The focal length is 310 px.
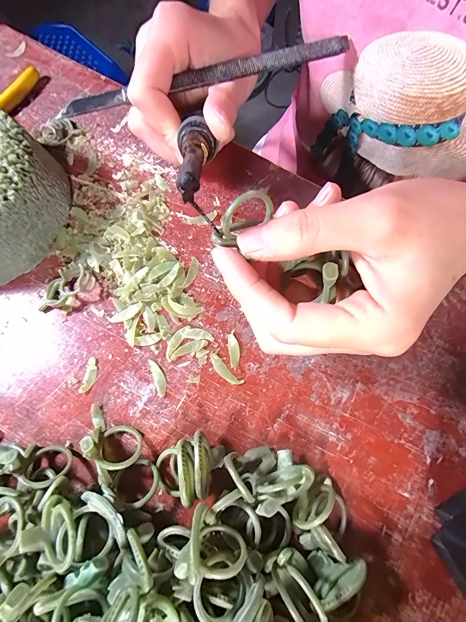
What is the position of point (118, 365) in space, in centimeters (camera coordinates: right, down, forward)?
(-6.6, 3.2, 17.6)

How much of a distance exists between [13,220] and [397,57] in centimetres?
22.5

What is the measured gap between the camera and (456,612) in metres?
0.14

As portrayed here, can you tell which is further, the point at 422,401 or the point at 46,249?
the point at 46,249

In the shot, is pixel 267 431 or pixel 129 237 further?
pixel 129 237

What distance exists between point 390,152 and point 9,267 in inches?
9.99

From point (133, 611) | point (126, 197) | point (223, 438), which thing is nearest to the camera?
point (133, 611)

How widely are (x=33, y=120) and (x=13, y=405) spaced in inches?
8.26

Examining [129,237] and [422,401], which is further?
[129,237]

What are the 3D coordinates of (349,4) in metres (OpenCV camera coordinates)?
(0.062, -0.162, 0.162)

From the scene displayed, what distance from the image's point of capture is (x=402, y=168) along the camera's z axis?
8.20 inches

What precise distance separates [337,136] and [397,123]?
0.207 feet

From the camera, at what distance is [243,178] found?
0.707 ft

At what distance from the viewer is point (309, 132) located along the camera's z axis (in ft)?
0.87

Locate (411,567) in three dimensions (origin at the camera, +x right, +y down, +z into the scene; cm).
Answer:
(8.5, 12.2, 14.5)

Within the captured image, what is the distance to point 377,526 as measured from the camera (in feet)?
0.49

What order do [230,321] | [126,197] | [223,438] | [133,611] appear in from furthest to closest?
[126,197] → [230,321] → [223,438] → [133,611]

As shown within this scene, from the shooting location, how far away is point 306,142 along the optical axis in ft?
0.89

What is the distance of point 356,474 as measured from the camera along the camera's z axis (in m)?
0.16

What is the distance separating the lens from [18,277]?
0.634 feet

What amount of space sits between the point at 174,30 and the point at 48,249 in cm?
14.2

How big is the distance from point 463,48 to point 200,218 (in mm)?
157

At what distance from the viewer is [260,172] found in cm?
21.8
